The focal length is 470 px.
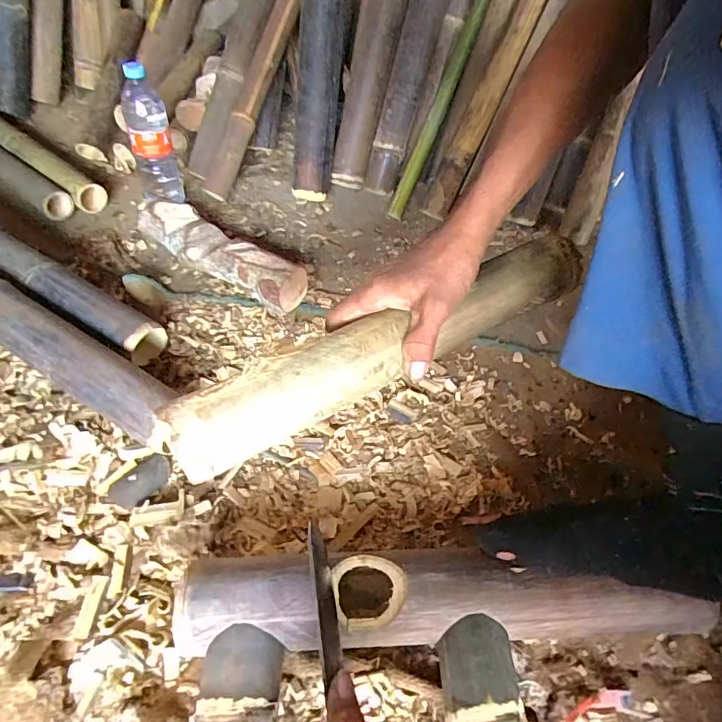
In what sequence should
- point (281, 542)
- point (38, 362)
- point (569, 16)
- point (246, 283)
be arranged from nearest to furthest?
point (569, 16) < point (281, 542) < point (38, 362) < point (246, 283)

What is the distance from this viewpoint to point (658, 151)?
9.20 inches

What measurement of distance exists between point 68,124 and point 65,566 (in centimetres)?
100.9

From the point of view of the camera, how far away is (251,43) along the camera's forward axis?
2.737 feet

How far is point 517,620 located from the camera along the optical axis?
42.5 cm

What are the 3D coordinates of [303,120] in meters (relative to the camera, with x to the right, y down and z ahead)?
(-0.099, -0.419, 0.822)

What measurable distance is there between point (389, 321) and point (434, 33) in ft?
2.337

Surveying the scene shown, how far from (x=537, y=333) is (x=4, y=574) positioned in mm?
722

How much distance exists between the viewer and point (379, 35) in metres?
0.853

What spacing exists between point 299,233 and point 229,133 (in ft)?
0.758

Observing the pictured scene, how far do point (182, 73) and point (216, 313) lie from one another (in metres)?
0.615

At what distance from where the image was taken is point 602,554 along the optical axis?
427 mm

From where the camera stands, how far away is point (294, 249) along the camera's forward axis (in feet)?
2.688

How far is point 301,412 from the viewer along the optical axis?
37.8 centimetres

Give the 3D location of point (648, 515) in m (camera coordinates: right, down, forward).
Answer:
(0.259, 0.139, 0.423)

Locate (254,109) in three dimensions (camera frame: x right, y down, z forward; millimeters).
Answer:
(-198, -469, 881)

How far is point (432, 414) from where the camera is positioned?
2.059 ft

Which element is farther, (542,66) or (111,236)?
(111,236)

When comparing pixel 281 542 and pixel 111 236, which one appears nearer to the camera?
pixel 281 542

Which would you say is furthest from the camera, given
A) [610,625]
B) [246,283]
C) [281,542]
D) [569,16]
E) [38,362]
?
[246,283]

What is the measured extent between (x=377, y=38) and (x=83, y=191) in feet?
1.948

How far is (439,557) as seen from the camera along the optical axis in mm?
449

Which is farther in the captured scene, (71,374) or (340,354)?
(71,374)
